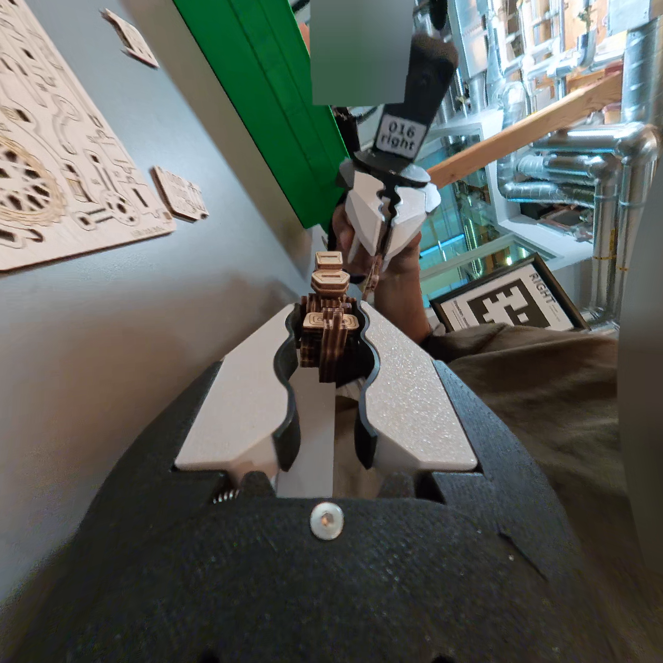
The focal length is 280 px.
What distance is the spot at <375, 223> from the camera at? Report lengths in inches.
~7.1 in

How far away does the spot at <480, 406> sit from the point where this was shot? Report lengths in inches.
~3.1 in

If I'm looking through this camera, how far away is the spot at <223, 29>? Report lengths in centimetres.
~28.7 cm

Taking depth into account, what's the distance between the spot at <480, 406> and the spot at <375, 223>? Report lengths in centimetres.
~13.9 cm

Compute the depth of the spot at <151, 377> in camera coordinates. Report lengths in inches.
~4.3 in

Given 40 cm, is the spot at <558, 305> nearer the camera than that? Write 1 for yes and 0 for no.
0

